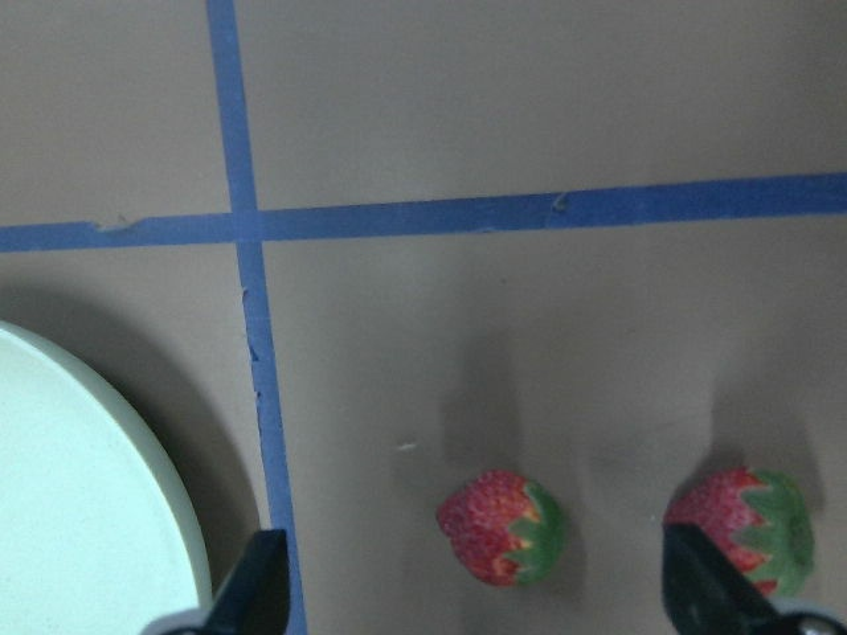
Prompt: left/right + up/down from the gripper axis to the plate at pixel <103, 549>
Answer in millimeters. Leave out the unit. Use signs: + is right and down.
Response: -138, 40

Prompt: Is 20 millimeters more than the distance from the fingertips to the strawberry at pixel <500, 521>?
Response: Yes.

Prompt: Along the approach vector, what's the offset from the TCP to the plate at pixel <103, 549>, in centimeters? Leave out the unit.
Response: 7

